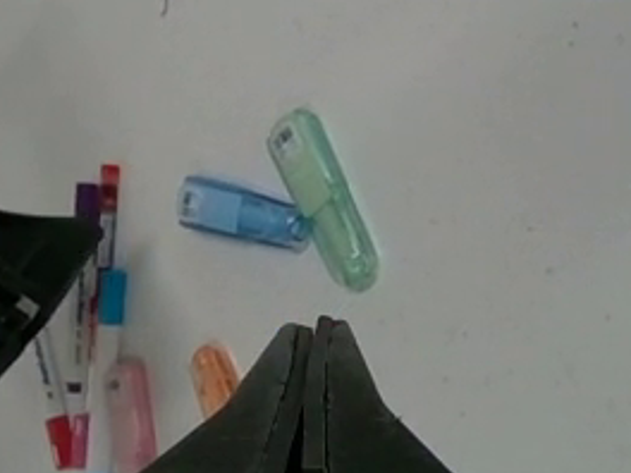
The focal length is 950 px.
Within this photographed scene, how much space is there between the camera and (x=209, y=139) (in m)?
0.481

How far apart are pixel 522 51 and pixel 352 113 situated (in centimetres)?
8.7

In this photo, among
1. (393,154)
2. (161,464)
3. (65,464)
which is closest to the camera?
(161,464)

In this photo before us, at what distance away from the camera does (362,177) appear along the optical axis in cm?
40.8

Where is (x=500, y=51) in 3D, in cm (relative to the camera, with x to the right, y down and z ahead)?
(7.1, -7.1, 36.0)

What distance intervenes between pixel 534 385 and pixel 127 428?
0.254 meters

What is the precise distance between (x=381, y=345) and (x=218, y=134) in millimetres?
145

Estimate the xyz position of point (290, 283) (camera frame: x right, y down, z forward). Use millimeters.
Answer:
(-11, 21, 437)

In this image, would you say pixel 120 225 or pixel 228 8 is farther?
pixel 120 225

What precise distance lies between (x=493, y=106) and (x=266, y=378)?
264 mm

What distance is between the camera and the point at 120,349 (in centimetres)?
52.9

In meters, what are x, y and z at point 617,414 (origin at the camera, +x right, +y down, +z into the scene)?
(0.104, 0.061, 0.323)

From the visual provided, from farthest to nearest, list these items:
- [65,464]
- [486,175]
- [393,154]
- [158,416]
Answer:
1. [65,464]
2. [158,416]
3. [393,154]
4. [486,175]

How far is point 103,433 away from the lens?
1.752 feet

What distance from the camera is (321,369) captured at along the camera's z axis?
12.1 centimetres

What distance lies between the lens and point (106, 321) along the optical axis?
0.528 m

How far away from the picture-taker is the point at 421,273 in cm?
38.4

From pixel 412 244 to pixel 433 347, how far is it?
0.043m

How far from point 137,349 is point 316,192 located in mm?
166

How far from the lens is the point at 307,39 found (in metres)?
0.433

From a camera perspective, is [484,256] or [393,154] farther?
[393,154]

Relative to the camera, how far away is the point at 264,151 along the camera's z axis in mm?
452

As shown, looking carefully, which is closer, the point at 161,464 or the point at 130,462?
the point at 161,464
